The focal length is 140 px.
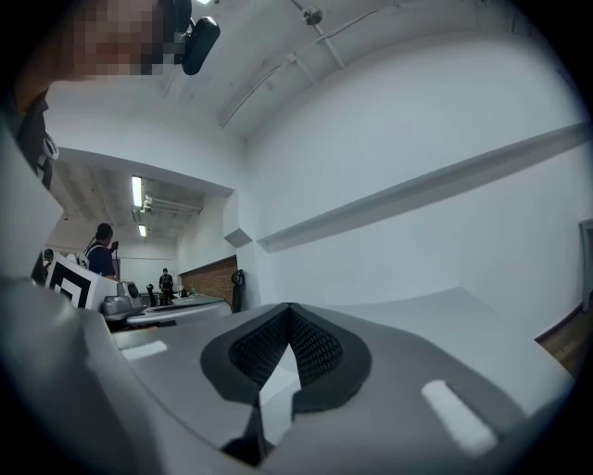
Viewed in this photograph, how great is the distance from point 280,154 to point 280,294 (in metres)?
1.651

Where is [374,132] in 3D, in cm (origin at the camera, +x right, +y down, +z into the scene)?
(63.7, -81.2, 87.9)

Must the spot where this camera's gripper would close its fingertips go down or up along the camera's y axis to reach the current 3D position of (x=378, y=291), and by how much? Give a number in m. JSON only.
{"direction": "down", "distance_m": 0.395}

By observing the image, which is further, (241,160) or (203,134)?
(241,160)

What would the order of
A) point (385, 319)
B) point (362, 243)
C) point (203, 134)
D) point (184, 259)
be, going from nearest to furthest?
point (385, 319) < point (362, 243) < point (203, 134) < point (184, 259)

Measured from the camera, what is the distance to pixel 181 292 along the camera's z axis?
2815 mm

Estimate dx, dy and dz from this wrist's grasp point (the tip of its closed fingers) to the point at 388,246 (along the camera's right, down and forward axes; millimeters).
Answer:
(719, 38, 838)

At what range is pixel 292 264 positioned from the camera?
1.501 meters

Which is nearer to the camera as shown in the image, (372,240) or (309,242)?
(372,240)

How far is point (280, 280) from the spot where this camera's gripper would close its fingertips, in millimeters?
1568

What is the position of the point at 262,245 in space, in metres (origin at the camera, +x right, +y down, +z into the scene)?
(-0.397, 0.137, 1.699)

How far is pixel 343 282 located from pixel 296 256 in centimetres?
55.8

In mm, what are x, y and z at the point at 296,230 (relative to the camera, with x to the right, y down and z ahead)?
(23, -40, 1498)

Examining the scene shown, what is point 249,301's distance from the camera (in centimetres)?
156.2

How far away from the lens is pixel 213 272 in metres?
2.907

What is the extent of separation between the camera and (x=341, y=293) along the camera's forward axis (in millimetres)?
1138

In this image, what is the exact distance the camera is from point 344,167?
1036mm

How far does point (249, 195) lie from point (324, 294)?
149.0 cm

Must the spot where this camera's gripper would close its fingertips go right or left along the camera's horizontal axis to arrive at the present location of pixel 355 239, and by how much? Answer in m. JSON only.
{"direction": "right", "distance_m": 0.513}

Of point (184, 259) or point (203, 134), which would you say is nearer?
point (203, 134)

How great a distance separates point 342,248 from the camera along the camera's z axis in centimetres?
117.7

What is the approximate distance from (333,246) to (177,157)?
1913mm

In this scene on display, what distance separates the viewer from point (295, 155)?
4.505 ft

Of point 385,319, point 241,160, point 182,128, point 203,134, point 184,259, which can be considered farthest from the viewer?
point 184,259

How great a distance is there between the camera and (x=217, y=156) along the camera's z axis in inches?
62.80

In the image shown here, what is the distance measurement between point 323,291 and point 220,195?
176.6cm

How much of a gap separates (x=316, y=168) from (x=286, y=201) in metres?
0.432
